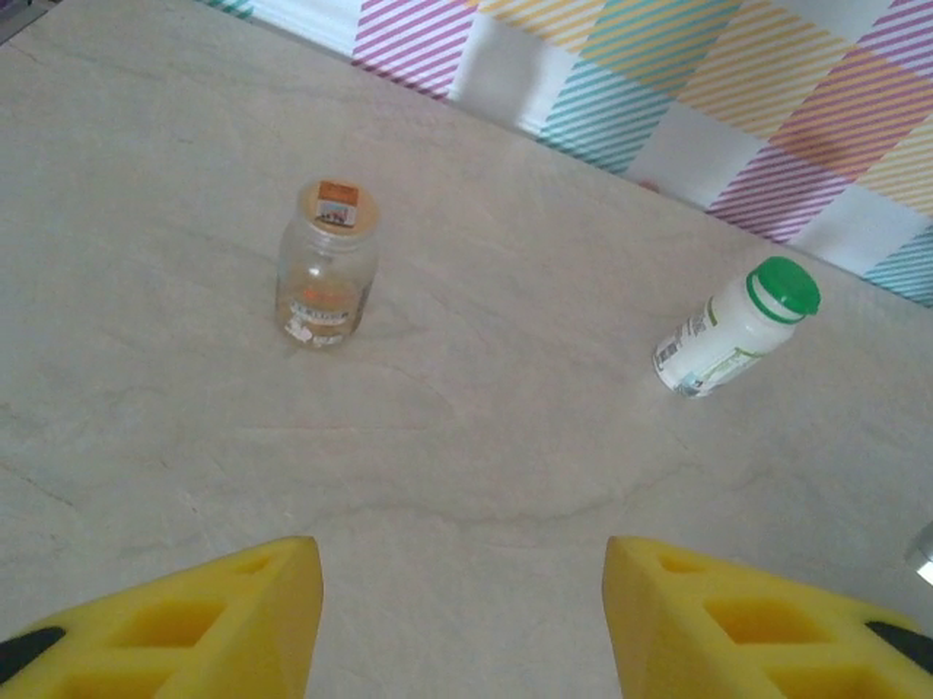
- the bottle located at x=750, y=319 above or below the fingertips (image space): Above
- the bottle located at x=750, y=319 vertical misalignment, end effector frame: Down by 2.3 inches
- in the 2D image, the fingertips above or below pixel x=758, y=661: Above
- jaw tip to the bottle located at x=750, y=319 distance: 11.9 inches
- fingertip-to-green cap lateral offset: Right by 7.4 inches
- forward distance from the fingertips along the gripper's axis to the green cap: 9.7 inches
